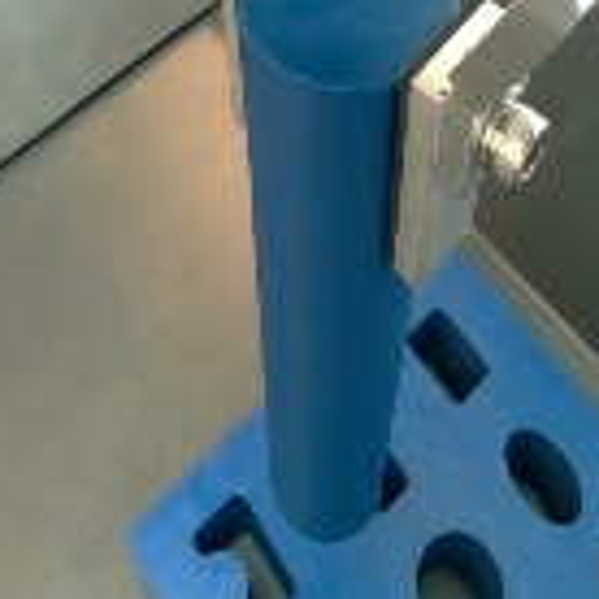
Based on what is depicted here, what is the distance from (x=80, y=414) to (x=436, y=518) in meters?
0.23

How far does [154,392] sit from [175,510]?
99 millimetres

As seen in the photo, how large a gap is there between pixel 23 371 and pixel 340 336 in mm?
351

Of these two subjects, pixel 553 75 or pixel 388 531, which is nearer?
pixel 388 531

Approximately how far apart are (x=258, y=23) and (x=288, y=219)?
0.03m

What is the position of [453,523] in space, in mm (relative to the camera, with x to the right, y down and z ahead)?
(79, 86, 345)

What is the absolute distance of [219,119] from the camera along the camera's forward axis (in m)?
0.54

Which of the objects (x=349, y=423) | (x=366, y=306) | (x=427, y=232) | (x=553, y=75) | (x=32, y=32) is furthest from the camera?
(x=32, y=32)

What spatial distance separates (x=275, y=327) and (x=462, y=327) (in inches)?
9.96

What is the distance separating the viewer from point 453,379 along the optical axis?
16.65 inches

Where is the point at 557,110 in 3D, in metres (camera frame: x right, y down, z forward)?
(0.151, -0.083, 0.392)

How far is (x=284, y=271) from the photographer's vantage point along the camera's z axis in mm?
145

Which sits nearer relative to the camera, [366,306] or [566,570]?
[366,306]

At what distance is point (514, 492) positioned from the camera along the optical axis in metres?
0.35

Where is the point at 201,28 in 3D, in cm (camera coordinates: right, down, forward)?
(-8.3, -17.4, 58.1)

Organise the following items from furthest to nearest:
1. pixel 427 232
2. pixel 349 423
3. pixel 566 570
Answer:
pixel 566 570 > pixel 349 423 > pixel 427 232

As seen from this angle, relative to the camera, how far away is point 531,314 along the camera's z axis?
0.46 metres

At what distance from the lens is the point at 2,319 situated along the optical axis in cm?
46.4

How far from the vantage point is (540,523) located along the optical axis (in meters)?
0.34

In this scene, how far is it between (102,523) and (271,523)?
0.383 feet

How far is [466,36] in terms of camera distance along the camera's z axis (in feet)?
0.36

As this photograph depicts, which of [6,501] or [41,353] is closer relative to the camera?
[6,501]

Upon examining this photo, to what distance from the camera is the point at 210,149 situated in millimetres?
525
